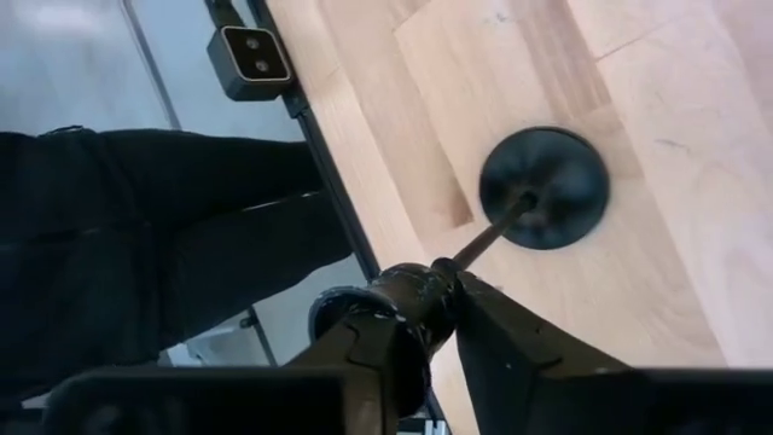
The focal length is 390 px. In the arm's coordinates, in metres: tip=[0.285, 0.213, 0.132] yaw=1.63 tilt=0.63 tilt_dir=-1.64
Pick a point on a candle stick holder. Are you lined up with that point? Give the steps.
Candle stick holder: pixel (545, 189)
Going straight down, the gripper lands at: (547, 201)
Gap right in the image ≈ -0.002 m
Gap up in the image ≈ 0.006 m
Image right, in the arm's axes = (cos(yaw), sin(yaw)) = (cos(1.63), sin(1.63)) = (-0.059, 0.998)
Image up, in the arm's axes = (-sin(yaw), cos(yaw)) = (-0.998, -0.059)
Move = gap right × image right + gap up × image up = -0.002 × (-0.059, 0.998) + 0.006 × (-0.998, -0.059) = (-0.006, -0.002) m
New position = tip + move = (0.285, 0.213) + (-0.006, -0.002) = (0.279, 0.211) m
Distance to move = √((-0.006)² + (-0.002)²) = 0.006 m
Lined up (within 0.02 m)? 0.006 < 0.02, so yes
